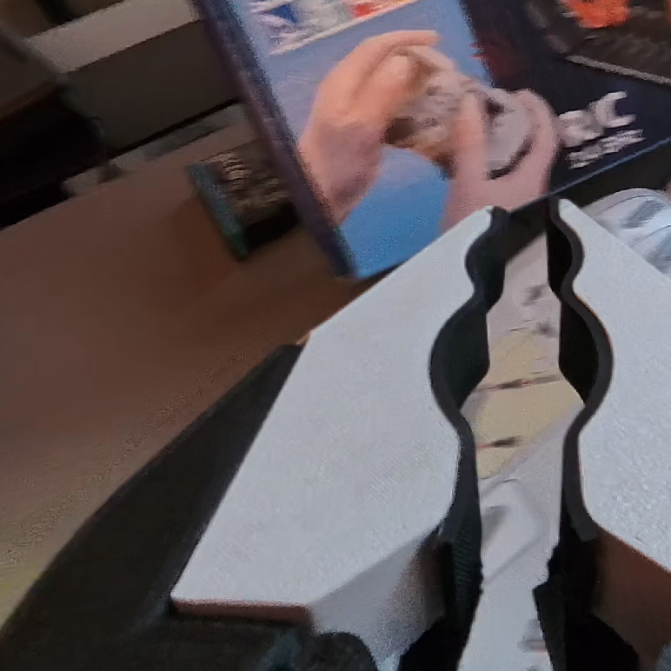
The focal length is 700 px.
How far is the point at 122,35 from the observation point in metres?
0.425

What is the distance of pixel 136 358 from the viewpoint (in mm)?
271

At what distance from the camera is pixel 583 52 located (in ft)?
0.635

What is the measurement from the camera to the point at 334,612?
69 mm

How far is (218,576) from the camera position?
0.246 ft

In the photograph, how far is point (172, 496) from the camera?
3.30 inches

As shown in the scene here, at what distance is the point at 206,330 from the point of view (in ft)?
0.876

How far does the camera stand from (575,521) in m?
0.070
